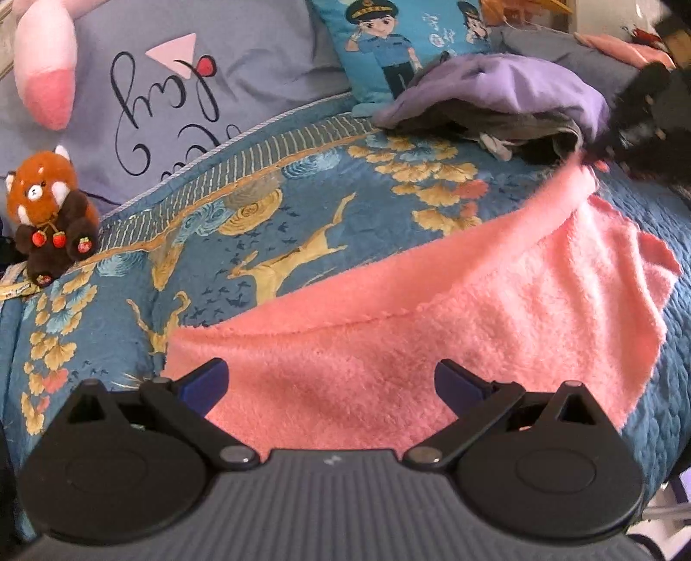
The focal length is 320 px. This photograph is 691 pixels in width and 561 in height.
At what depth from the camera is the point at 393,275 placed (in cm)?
26.3

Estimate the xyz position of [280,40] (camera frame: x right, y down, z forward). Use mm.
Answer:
(-98, -474, 492)

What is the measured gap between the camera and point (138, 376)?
0.974 ft

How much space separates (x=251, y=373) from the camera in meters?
0.236

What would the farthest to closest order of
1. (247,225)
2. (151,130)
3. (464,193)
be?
(151,130)
(247,225)
(464,193)

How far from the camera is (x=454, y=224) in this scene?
0.967ft

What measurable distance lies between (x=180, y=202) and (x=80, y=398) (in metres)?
0.476

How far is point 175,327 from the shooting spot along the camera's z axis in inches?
12.10

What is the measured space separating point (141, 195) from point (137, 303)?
0.937 ft

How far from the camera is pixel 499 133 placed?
1.112 feet

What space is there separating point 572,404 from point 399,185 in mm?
316

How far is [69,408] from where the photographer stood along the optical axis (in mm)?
64

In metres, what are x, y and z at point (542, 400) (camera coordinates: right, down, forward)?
(0.065, 0.036, 0.078)

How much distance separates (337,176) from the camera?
393 millimetres

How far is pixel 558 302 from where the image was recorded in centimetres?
20.6

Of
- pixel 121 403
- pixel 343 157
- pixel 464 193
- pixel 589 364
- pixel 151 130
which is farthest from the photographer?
pixel 151 130

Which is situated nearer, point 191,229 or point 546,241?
point 546,241

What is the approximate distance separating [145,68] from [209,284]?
0.480 metres

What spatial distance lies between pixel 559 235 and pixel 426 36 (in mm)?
470

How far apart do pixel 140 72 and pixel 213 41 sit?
15.5cm

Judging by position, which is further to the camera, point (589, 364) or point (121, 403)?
point (589, 364)

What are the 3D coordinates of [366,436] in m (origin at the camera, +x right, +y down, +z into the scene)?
(0.022, 0.096, 0.184)

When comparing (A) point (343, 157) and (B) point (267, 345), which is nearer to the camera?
(B) point (267, 345)
